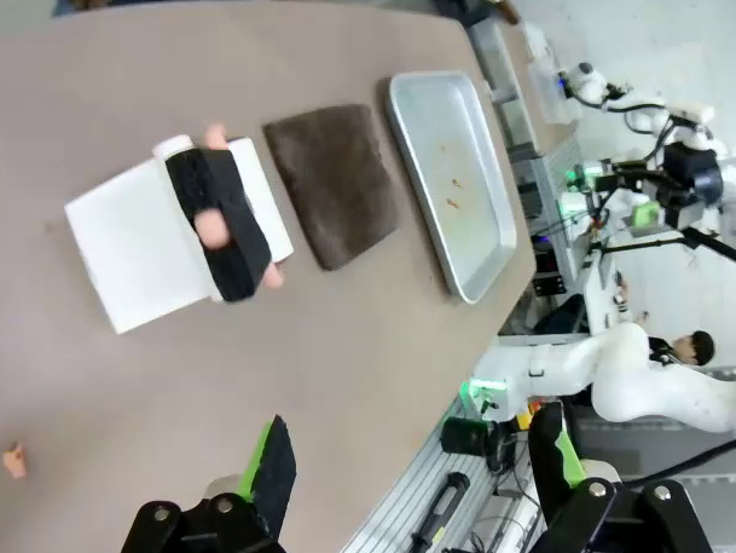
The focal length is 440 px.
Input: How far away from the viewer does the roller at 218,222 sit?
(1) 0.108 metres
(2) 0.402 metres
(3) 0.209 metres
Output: (3)
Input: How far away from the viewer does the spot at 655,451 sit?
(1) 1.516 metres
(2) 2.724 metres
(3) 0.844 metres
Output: (2)
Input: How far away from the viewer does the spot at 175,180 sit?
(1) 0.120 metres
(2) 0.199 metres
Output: (2)
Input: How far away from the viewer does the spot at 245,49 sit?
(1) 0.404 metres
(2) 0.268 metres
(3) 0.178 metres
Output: (1)
